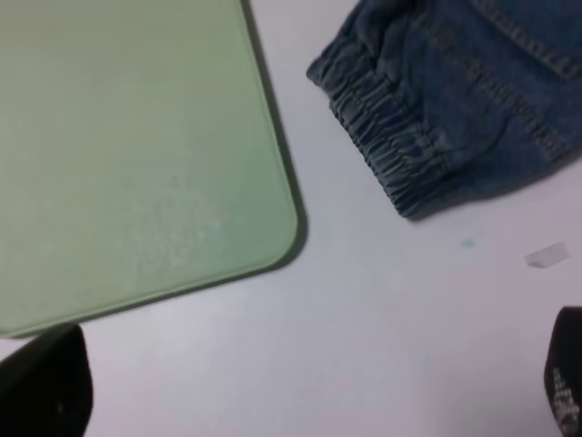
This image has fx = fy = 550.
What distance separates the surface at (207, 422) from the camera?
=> 34.4 centimeters.
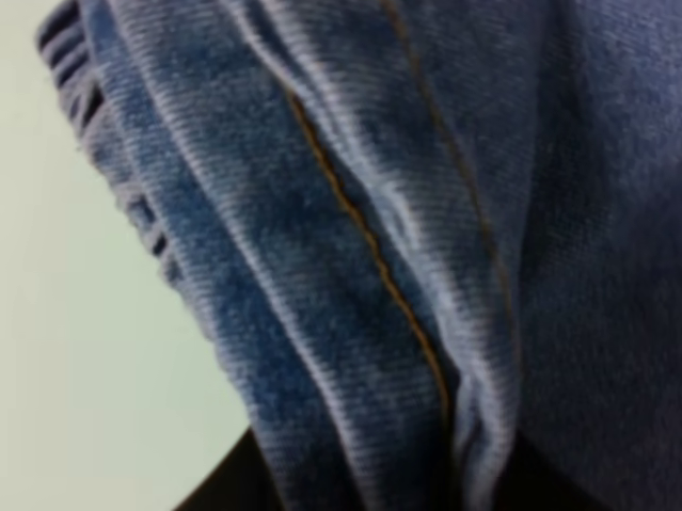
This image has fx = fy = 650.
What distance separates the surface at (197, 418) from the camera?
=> 15.9 centimeters.
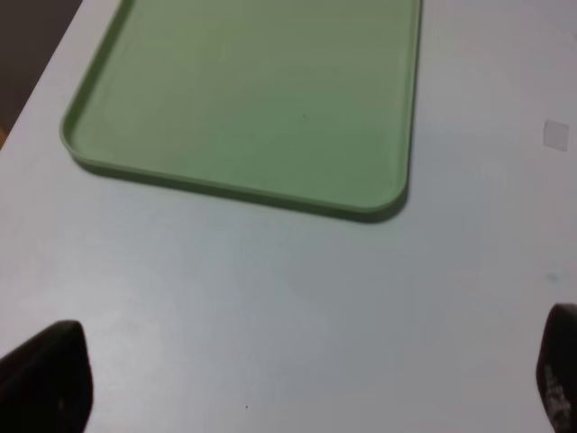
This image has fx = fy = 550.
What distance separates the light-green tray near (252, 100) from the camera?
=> 41.7 centimeters.
